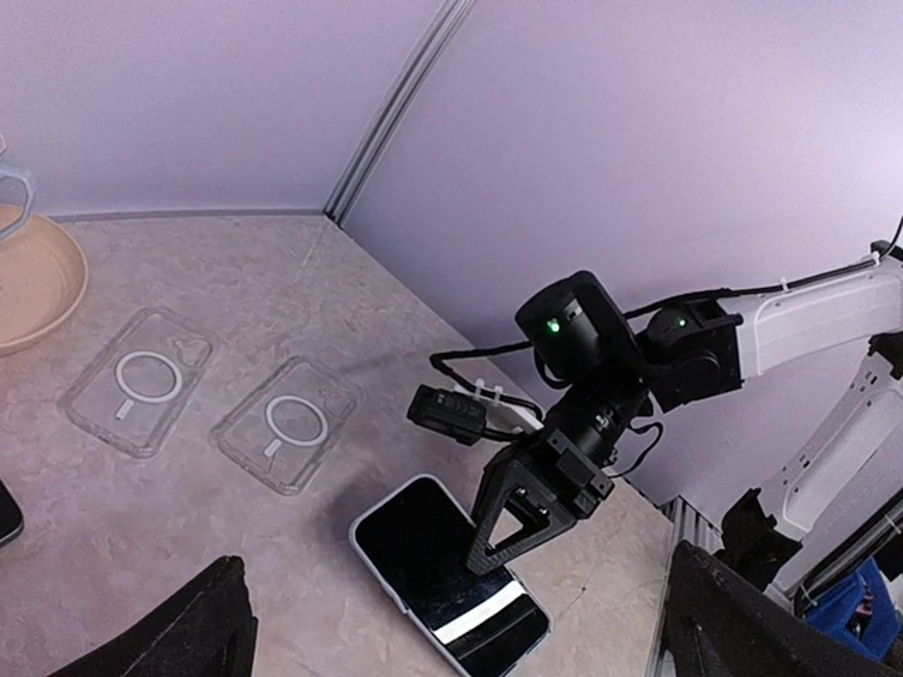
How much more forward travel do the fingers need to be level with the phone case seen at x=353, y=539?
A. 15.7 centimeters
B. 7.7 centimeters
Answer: A. 15.7 centimeters
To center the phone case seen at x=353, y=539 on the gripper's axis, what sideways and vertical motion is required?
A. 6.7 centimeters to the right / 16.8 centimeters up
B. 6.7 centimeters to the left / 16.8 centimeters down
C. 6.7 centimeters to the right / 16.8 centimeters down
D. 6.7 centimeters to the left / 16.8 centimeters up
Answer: B. 6.7 centimeters to the left / 16.8 centimeters down
